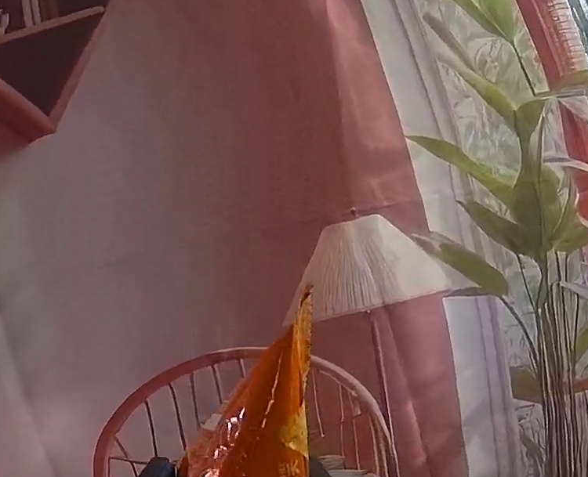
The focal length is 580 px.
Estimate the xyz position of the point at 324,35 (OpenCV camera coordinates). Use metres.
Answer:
(0.048, -0.288, 0.795)

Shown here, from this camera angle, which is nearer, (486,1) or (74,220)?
(74,220)

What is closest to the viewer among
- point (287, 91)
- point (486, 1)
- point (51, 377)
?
point (51, 377)

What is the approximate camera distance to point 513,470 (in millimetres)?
808

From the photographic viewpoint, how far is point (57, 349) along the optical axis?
2.274 feet

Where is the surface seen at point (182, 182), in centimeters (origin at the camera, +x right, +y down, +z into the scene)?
(-14.2, -7.4, 74.1)

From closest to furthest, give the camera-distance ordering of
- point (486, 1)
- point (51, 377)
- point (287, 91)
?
point (51, 377) < point (287, 91) < point (486, 1)

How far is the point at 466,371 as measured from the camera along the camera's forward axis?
0.80 m

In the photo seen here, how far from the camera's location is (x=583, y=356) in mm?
837

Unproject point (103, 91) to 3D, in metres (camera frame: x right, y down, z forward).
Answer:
(-0.245, -0.201, 0.731)

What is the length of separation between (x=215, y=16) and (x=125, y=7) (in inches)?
4.90

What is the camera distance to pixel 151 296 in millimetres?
722

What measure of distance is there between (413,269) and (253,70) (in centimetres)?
34.4

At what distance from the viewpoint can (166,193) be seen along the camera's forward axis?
0.74 meters

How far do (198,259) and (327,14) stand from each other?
1.296ft

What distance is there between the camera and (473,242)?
81.3cm

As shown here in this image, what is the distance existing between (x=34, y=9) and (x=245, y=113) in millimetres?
337

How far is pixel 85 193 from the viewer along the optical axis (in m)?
0.72

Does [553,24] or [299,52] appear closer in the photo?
[299,52]

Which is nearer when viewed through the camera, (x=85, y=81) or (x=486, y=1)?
(x=85, y=81)

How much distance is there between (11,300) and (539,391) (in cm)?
76.8

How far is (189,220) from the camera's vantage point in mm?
739

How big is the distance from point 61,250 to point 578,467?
0.85 metres
